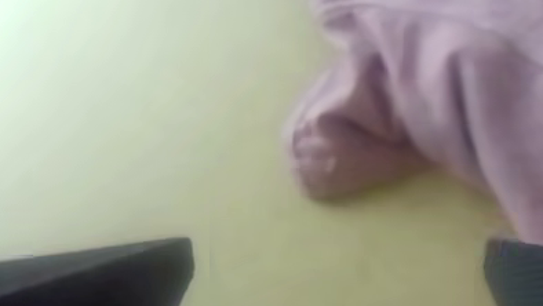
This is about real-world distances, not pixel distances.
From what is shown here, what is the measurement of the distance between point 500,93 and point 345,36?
0.233 ft

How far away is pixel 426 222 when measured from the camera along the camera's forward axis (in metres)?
0.166

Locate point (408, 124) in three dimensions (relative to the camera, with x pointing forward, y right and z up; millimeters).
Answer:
(167, 49, 10)

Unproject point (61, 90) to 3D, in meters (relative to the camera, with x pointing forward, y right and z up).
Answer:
(0.237, -0.115, 0.032)

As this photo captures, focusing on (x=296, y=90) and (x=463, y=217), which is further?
(x=296, y=90)

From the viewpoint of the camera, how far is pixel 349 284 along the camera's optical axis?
16.9 centimetres

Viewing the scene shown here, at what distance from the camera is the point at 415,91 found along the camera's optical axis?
16.2cm

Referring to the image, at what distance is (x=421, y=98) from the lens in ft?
0.529

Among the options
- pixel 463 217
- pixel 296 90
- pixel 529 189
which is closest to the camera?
pixel 529 189

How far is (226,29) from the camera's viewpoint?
0.213 m

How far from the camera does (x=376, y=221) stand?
0.563 feet

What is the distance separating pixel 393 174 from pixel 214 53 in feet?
0.319

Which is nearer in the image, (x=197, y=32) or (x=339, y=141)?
(x=339, y=141)

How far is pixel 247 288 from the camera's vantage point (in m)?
0.181

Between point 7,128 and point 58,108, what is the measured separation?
0.043 meters

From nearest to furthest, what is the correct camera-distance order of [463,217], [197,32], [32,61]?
[463,217] → [197,32] → [32,61]

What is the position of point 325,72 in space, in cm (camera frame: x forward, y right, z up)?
(19.1, 2.2, 3.3)

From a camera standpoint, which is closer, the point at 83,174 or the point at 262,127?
the point at 262,127

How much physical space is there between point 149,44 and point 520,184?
177 millimetres

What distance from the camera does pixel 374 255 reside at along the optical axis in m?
0.169

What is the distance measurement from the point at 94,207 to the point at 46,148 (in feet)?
0.161

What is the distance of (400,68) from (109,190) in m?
0.139

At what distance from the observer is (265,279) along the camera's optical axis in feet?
0.589
